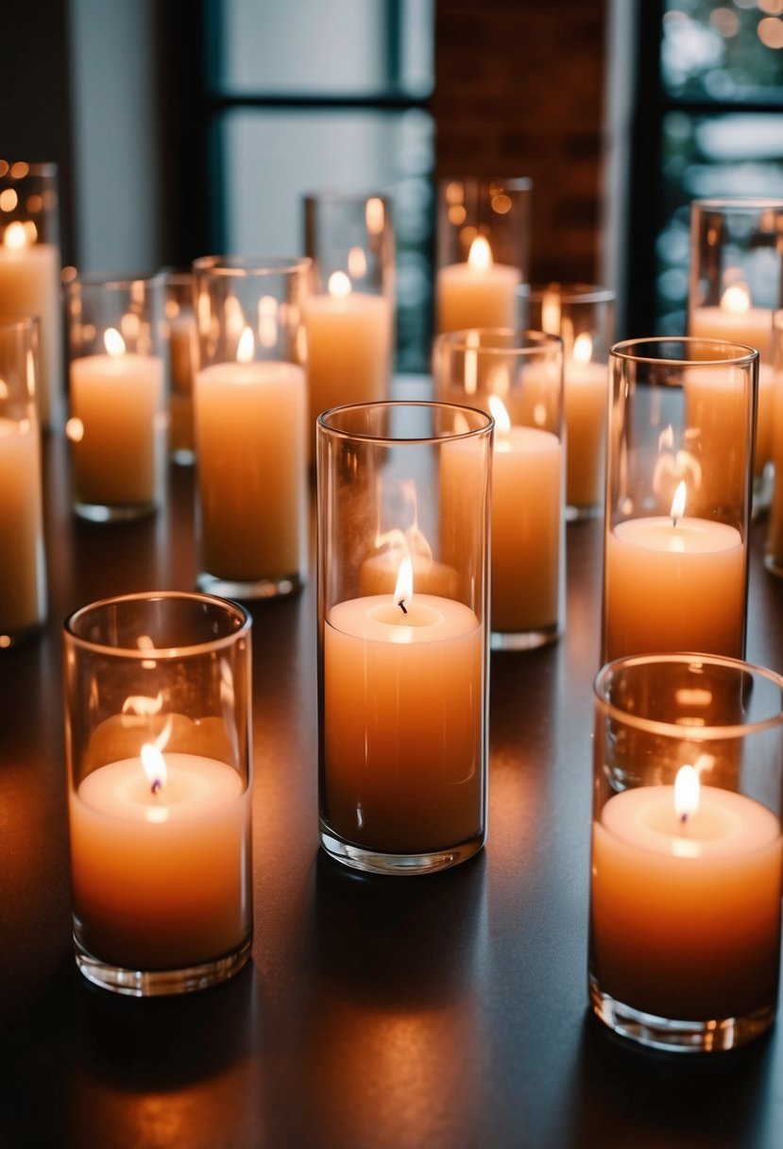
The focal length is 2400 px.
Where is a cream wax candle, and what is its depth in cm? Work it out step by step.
Location: (160, 861)
Endpoints: (158, 968), (164, 755)
Size in the image = √((164 − 158)² + (968 − 755)²) = 213 px
Real size ≈ 9.0 cm
Depth = focal length × real size ÷ size in the image = 2400 × 9.0 ÷ 213 = 101.4 cm
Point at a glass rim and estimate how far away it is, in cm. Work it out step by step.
Location: (160, 650)
Endpoints: (63, 629), (251, 621)
Size in the image = √((251 − 63)² + (629 − 621)²) = 188 px
Real size ≈ 8.0 cm
Depth = focal length × real size ÷ size in the image = 2400 × 8.0 ÷ 188 = 102.1 cm
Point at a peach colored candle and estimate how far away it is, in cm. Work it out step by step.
Location: (403, 723)
Endpoints: (396, 596), (405, 851)
Size in the image = √((405 − 396)² + (851 − 596)²) = 255 px
Real size ≈ 11.7 cm
Depth = focal length × real size ÷ size in the image = 2400 × 11.7 ÷ 255 = 110.1 cm
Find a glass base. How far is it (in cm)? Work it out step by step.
Location: (677, 1028)
Endpoints: (592, 1010), (767, 1028)
Size in the image = √((767 − 592)² + (1028 − 1010)²) = 176 px
Real size ≈ 7.1 cm
Depth = focal length × real size ÷ size in the image = 2400 × 7.1 ÷ 176 = 96.8 cm
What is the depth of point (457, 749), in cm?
111.0
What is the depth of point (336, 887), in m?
1.102
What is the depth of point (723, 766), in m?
0.977
